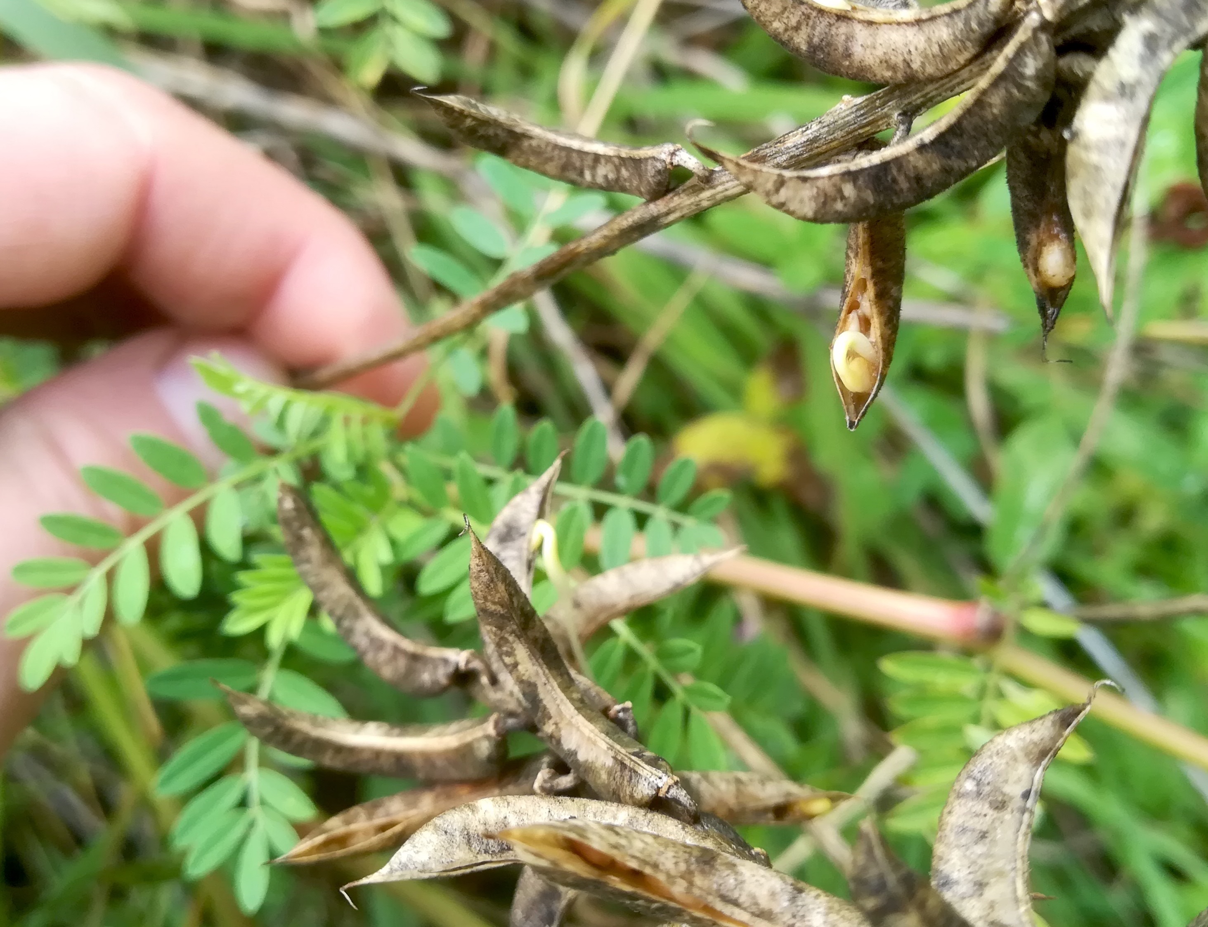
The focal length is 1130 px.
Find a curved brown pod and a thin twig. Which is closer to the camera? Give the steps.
Curved brown pod: pixel (923, 149), depth ≈ 9.3 cm
Thin twig: pixel (672, 210), depth ≈ 11.6 cm
Depths: 9.3 < 11.6
Answer: curved brown pod
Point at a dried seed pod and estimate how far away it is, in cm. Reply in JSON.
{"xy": [502, 814], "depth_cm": 10.1}
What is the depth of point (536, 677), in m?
0.107
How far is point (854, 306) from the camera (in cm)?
10.6
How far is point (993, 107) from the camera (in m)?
0.092
